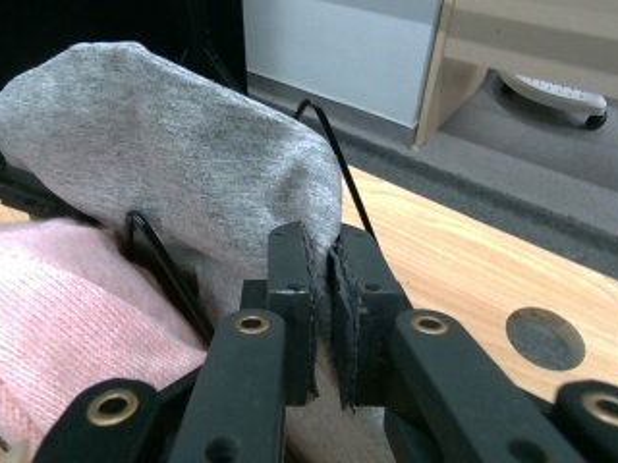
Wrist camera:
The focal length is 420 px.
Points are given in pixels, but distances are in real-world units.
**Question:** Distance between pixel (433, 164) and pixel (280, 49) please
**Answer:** About 0.71 m apart.

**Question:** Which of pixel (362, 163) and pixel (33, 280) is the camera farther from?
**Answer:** Pixel (362, 163) is the farther one.

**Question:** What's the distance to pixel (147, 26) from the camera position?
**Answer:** That's 1.40 m.

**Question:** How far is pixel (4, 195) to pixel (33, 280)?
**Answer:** They're about 0.09 m apart.

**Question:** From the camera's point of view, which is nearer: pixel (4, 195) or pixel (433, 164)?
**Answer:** It looks like pixel (4, 195) is nearer.

